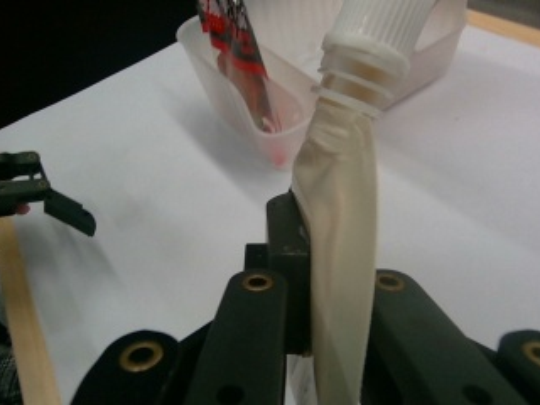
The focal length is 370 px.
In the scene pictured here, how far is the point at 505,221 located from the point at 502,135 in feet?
0.282

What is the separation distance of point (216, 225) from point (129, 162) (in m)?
0.131

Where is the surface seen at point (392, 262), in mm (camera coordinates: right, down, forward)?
(84, 41, 251)

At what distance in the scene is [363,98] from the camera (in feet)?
0.249

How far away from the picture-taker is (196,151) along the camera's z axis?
355 mm

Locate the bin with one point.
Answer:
[248,110]

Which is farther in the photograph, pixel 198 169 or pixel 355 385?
pixel 198 169

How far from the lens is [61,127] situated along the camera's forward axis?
42.4cm

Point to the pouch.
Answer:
(341, 169)

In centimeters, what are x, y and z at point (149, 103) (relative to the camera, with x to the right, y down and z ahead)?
(-13.8, -11.3, 41.8)

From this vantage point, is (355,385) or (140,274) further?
(140,274)

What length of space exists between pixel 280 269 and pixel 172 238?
233 mm

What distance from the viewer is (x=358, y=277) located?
0.068 meters

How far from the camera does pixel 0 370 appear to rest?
1.161 feet

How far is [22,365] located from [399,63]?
1.011 feet

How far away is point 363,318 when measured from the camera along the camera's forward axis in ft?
0.215

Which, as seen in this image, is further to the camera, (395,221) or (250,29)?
(395,221)

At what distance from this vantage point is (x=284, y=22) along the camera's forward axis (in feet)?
1.228

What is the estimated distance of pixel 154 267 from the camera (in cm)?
28.5
